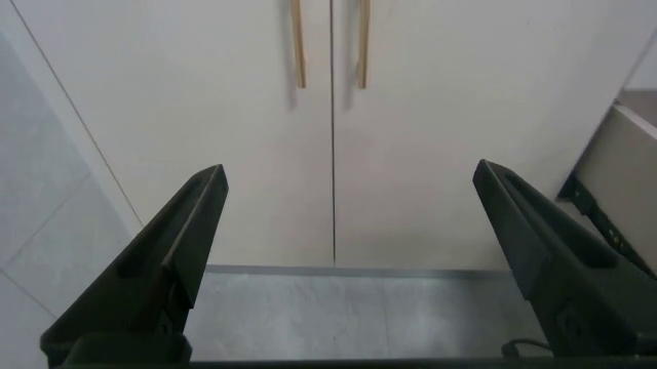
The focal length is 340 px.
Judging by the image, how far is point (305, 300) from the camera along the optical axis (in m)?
0.791

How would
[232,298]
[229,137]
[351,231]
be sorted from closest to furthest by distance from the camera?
1. [229,137]
2. [351,231]
3. [232,298]

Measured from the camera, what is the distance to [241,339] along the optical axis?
0.729 metres

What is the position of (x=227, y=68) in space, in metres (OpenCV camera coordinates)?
(-0.134, -0.167, 0.443)

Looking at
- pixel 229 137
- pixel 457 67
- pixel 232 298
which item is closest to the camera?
pixel 457 67

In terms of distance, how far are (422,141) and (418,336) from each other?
0.447 m

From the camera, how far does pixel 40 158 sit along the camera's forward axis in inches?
18.82

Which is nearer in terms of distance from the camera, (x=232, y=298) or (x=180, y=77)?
(x=180, y=77)

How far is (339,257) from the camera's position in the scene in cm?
71.3

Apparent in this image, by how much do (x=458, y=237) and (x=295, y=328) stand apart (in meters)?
0.408

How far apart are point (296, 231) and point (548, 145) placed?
1.505 feet

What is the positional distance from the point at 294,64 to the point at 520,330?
732 mm

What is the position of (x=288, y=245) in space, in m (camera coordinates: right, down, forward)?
(-0.078, 0.112, 0.689)

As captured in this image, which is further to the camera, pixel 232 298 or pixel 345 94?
pixel 232 298

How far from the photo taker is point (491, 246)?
67.4cm

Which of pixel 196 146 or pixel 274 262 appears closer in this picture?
pixel 196 146

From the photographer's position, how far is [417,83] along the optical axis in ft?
1.483

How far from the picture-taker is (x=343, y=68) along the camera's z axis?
0.441 m

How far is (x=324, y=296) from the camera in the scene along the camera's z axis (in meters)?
0.796

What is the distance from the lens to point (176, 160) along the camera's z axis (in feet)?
1.796

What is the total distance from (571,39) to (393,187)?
1.035 feet

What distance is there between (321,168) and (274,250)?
24.1 centimetres

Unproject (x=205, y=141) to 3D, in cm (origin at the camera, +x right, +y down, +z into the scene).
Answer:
(-19.1, -7.8, 52.2)
